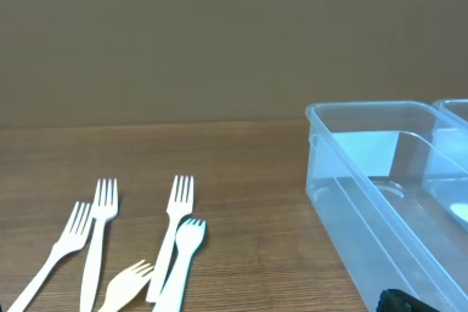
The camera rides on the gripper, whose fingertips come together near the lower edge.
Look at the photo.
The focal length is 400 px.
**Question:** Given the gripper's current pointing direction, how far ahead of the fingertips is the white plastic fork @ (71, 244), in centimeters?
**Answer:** 23 cm

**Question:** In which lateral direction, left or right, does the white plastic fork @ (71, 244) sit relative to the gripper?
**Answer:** Left

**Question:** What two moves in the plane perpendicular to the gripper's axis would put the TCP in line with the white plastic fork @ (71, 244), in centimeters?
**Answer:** Left 12 cm, down 16 cm

